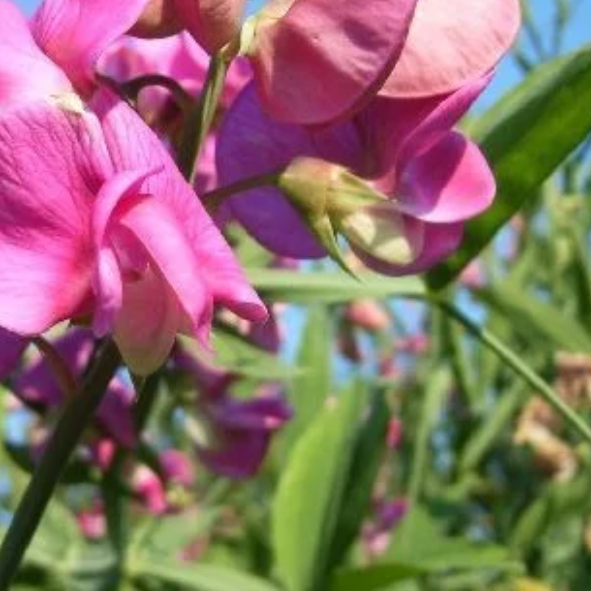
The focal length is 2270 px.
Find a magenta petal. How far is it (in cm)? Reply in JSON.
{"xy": [26, 217], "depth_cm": 21.3}
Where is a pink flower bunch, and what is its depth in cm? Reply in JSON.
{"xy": [123, 124], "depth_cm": 21.6}
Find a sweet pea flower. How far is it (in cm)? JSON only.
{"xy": [88, 231], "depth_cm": 21.6}
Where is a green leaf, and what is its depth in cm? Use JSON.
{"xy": [580, 101], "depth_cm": 25.4}
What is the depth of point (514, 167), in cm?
26.2
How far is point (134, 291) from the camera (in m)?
0.22
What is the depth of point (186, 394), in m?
0.35
